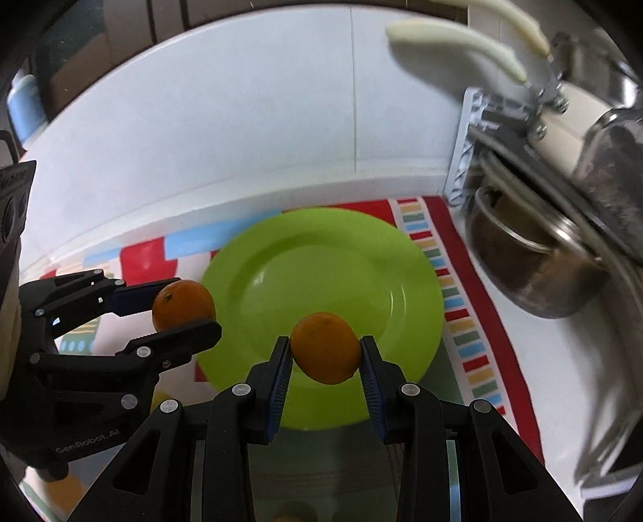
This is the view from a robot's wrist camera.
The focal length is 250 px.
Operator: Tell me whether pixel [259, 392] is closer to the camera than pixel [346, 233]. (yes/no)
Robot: Yes
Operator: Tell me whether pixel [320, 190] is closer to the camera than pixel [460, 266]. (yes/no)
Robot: No
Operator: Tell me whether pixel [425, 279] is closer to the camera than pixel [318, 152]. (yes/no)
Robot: Yes
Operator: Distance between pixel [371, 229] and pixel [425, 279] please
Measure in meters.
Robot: Roughly 0.079m
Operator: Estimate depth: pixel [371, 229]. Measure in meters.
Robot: Roughly 0.250m
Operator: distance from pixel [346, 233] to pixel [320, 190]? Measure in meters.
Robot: Roughly 0.064m
